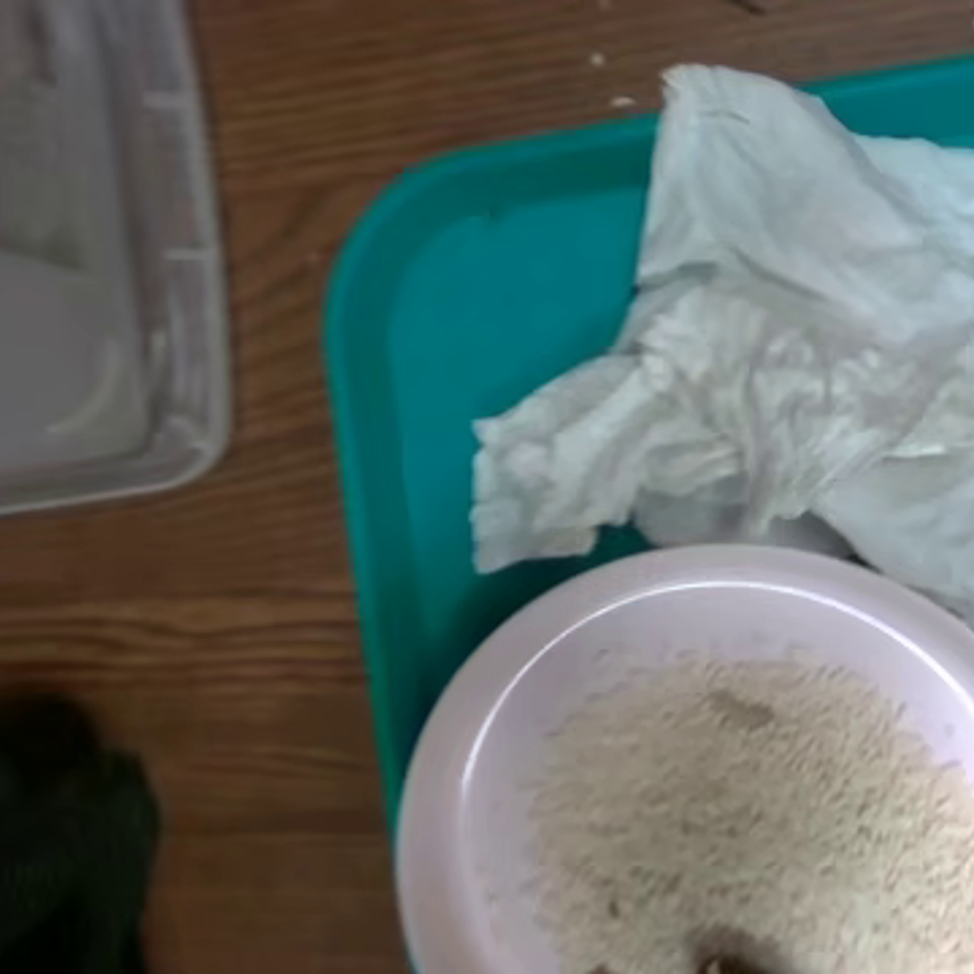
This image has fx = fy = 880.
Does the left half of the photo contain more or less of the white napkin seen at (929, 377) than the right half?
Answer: less
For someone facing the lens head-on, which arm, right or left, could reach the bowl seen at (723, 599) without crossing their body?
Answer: left
